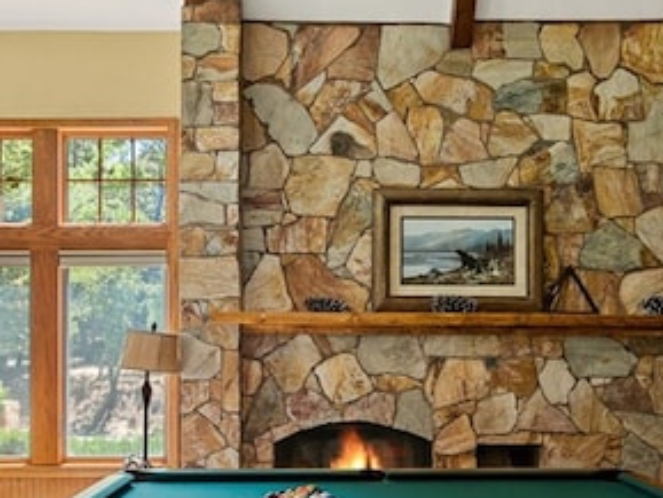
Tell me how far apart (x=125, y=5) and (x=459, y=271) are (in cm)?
279

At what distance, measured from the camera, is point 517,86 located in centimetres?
606

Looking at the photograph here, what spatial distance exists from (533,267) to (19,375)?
3.50m

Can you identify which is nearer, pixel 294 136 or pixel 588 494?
pixel 588 494

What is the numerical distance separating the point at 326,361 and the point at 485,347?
3.31ft

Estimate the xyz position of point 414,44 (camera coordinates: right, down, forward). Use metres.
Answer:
(0.53, -1.31, 6.07)

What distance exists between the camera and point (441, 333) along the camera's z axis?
19.1 feet

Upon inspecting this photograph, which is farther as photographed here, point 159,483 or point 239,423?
point 239,423

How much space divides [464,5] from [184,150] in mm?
1960

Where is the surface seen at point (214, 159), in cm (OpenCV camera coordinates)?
(-72, -55, 575)

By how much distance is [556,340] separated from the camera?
19.2ft

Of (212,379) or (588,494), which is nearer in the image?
(588,494)

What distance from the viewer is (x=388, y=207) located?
591cm

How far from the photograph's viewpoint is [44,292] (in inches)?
244

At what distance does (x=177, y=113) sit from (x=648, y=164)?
3.12 m

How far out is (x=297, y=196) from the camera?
596 cm

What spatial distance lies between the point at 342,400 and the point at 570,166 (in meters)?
2.10

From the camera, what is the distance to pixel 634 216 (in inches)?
236

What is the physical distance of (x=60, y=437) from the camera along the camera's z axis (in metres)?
6.12

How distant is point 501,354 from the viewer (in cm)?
582

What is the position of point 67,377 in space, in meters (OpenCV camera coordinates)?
(-1.79, 0.87, 6.21)
